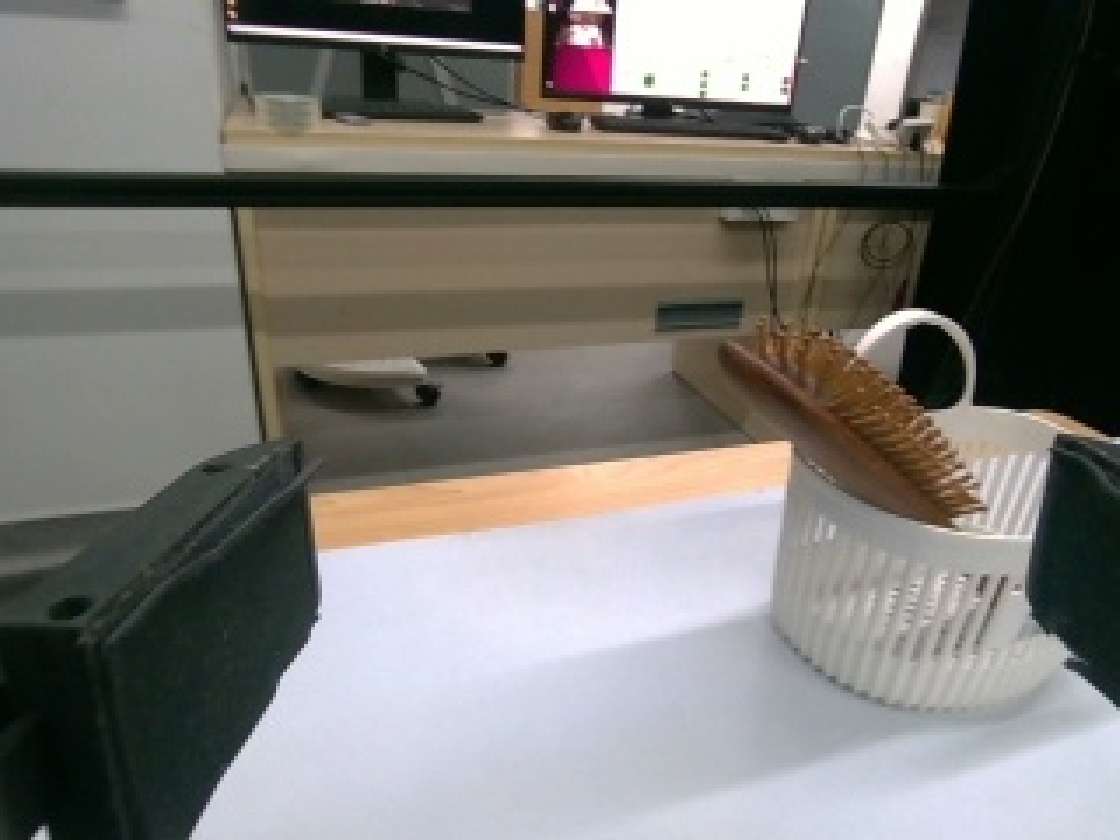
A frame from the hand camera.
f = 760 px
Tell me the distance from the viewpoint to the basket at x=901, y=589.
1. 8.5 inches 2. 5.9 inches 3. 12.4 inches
3.
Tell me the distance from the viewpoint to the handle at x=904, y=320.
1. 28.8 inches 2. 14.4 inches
2.
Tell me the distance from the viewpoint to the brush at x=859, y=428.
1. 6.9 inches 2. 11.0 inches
2.
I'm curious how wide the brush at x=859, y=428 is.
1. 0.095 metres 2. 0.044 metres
2.
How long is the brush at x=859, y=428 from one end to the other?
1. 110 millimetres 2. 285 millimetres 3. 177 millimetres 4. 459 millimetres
1.
